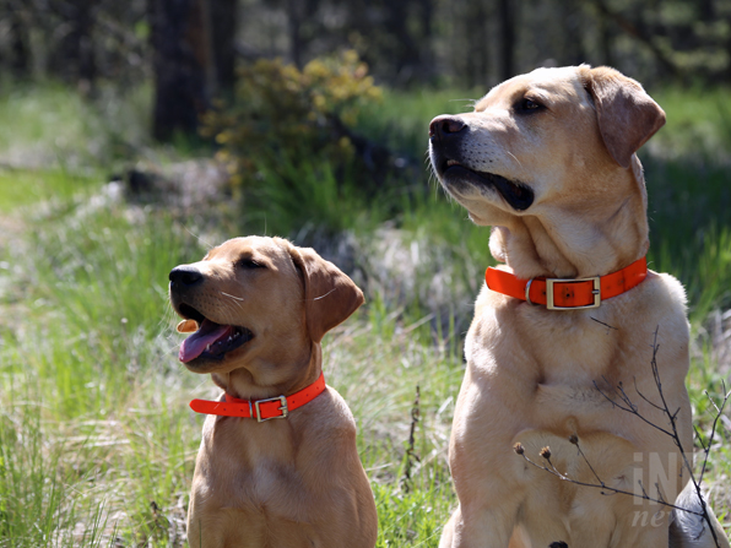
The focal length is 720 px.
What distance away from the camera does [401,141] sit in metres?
7.84

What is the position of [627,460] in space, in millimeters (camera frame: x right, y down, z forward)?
(862, 614, 2384)

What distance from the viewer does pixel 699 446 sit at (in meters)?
3.87

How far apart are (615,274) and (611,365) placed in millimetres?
330

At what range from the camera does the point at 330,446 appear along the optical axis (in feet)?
8.89

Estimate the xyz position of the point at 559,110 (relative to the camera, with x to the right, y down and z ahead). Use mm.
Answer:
(711, -597, 2647)

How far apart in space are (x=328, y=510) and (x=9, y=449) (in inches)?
60.2

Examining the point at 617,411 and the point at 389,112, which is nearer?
the point at 617,411

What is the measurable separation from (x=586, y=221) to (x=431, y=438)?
1.67 m

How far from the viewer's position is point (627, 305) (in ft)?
8.43

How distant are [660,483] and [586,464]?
0.83ft

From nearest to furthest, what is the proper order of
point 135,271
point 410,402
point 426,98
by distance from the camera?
point 410,402 → point 135,271 → point 426,98

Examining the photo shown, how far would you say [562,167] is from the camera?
262 centimetres

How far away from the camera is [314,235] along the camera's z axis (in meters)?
6.00

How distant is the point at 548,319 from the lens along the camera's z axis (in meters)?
2.59

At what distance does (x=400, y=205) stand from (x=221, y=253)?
145 inches

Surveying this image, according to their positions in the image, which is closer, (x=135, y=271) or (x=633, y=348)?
(x=633, y=348)

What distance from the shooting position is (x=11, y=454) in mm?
3275

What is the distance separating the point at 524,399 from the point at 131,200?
5747 millimetres

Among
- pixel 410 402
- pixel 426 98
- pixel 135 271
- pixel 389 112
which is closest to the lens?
pixel 410 402

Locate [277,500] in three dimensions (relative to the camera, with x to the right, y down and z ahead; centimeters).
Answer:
(-32, 82, 261)

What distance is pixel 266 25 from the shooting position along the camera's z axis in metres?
35.9

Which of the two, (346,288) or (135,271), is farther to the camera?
(135,271)
